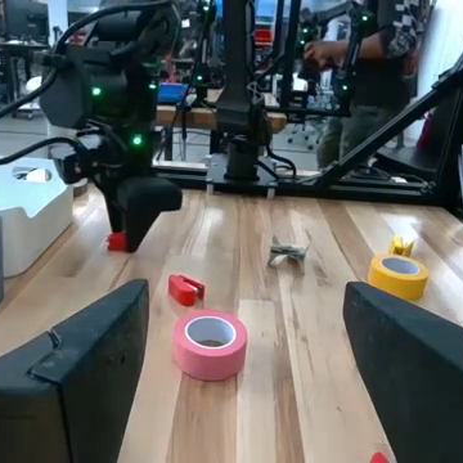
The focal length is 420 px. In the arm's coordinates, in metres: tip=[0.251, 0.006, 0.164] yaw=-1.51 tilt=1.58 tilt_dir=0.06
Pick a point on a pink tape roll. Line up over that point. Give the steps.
Pink tape roll: at (210, 333)
Spot straight below the gripper: below the image
Offset right in the image ≈ -0.008 m
Offset up in the image ≈ 0.203 m
Image right, in the arm's axes = (cos(yaw), sin(yaw)) = (cos(-1.51), sin(-1.51)) = (0.061, -0.998)
Image up, in the arm's axes = (-sin(yaw), cos(yaw)) = (0.998, 0.061)
Move = offset right × image right + offset up × image up = -0.008 × (0.061, -0.998) + 0.203 × (0.998, 0.061) = (0.202, 0.020) m
Target = tip + move = (0.251, 0.006) + (0.202, 0.020) = (0.453, 0.026) m
Length of the move = √(0.202² + 0.020²) = 0.203 m
Lined up to begin with (within 0.02 m)? 0.203 ≥ 0.02, so no
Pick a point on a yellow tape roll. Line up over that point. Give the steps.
Yellow tape roll: at (399, 274)
Spot straight below the gripper: below the image
Offset right in the image ≈ 0.192 m
Offset up in the image ≈ 0.308 m
Image right, in the arm's axes = (cos(yaw), sin(yaw)) = (cos(-1.51), sin(-1.51)) = (0.061, -0.998)
Image up, in the arm's axes = (-sin(yaw), cos(yaw)) = (0.998, 0.061)
Move = offset right × image right + offset up × image up = 0.192 × (0.061, -0.998) + 0.308 × (0.998, 0.061) = (0.319, -0.173) m
Target = tip + move = (0.251, 0.006) + (0.319, -0.173) = (0.570, -0.167) m
Length of the move = √(0.319² + (-0.173)²) = 0.363 m
Lined up to begin with (within 0.02 m)? 0.363 ≥ 0.02, so no
